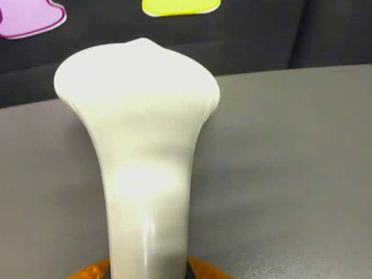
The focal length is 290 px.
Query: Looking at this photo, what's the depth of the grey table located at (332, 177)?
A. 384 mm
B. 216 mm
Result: B
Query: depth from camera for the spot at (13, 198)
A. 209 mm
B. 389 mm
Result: A
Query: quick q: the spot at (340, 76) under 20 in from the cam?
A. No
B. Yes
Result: B
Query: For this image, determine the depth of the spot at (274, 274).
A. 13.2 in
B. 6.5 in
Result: B
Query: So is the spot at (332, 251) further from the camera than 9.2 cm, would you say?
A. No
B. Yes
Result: B
